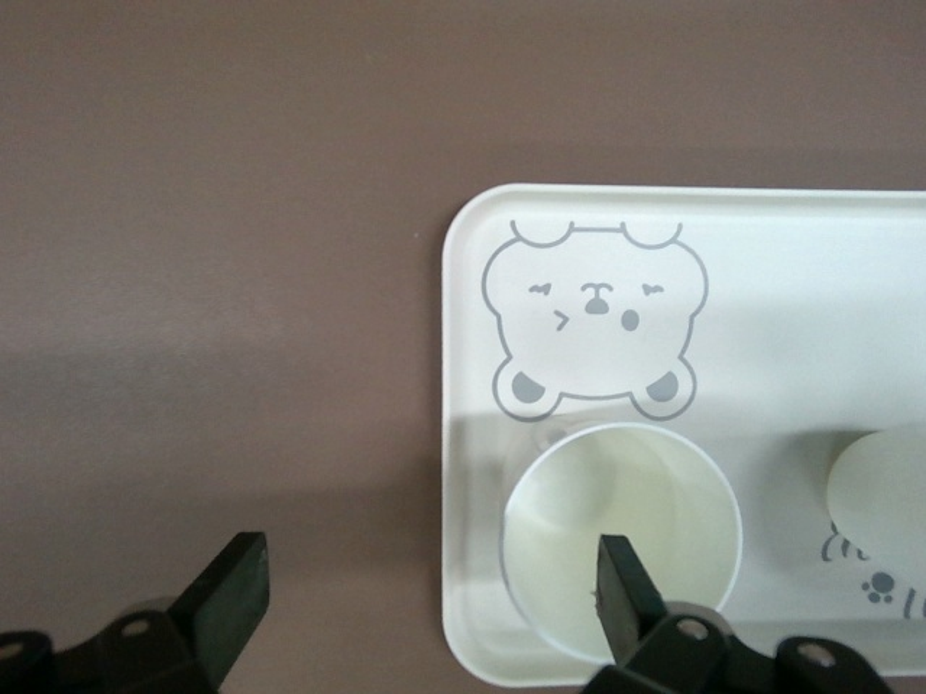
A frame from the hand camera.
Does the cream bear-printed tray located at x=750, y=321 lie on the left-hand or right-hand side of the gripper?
right
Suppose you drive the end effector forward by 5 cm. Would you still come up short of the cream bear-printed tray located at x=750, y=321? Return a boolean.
true
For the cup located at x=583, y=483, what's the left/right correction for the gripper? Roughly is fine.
6 cm to the right
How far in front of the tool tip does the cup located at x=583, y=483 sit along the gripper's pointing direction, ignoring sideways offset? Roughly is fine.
9 cm
